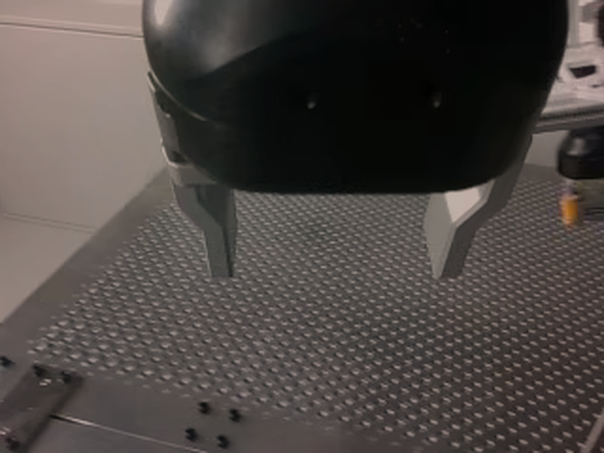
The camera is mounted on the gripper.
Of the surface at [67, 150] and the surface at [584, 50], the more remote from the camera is the surface at [67, 150].
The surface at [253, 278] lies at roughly 0.71 meters from the camera.
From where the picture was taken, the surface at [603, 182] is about 0.55 meters away.
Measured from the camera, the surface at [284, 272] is 0.72 meters away.
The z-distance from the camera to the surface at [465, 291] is 0.71 meters.
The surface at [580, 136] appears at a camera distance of 0.53 meters.
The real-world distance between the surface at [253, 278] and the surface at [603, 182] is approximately 0.39 meters.
